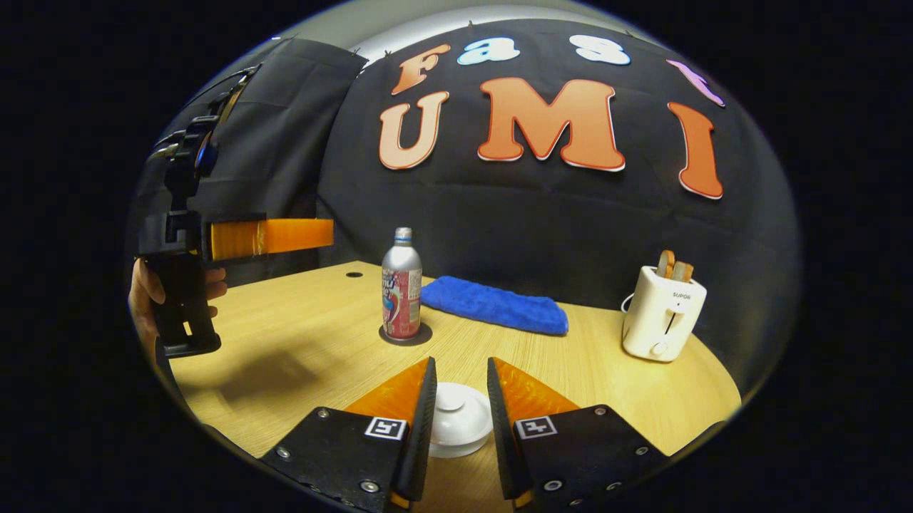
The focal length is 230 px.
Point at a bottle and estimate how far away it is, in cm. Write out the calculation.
Pixel: (401, 268)
Edges: (381, 283), (421, 283)
Apparent size = 421 − 381 = 40 px
Physical size ≈ 5.9 cm
Depth = focal length × physical size ÷ apparent size = 230 × 5.9 ÷ 40 = 33.9 cm
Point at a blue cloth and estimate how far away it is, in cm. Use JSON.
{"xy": [471, 300], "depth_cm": 51.1}
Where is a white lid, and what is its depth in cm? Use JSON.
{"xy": [461, 426], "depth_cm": 12.7}
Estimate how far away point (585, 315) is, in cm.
47.3
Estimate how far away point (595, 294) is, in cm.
50.1
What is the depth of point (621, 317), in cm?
45.0
